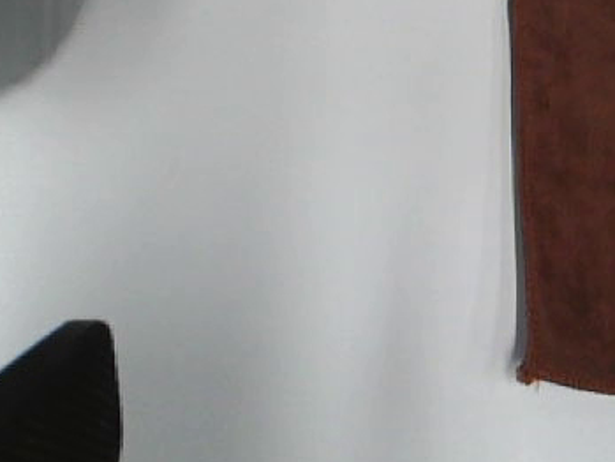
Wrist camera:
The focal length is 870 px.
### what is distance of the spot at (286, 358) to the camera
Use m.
0.287 m

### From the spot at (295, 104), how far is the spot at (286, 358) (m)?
0.088 m

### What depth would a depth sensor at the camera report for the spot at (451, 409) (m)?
0.297 m

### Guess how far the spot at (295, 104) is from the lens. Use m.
0.307 m

